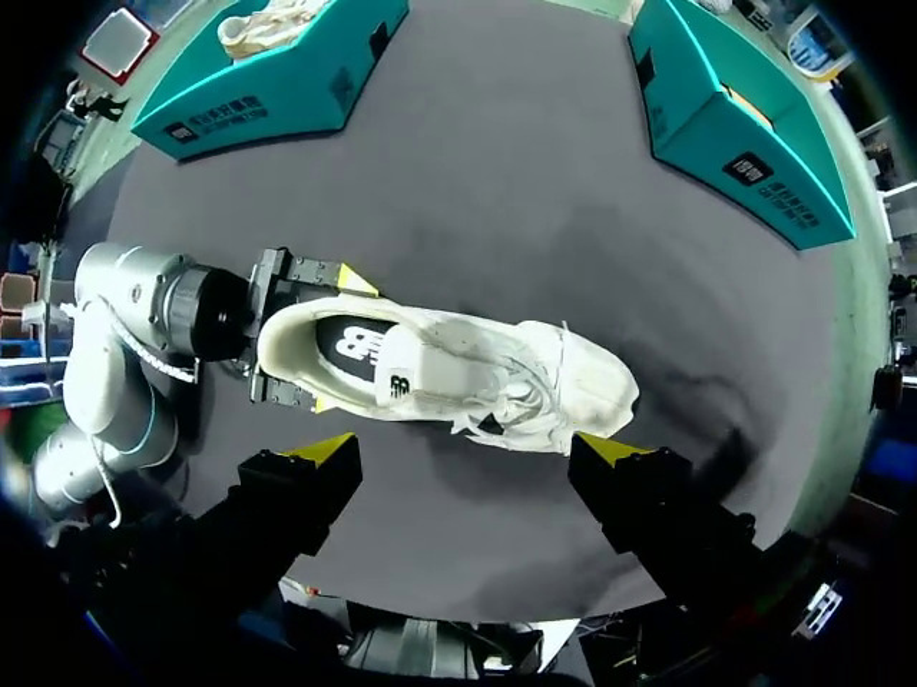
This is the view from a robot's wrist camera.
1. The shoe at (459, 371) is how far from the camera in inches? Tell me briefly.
7 in or so.
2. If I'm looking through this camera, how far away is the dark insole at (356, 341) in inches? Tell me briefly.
Its depth is about 9 in.
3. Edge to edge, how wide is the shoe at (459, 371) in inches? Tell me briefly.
About 3 in.
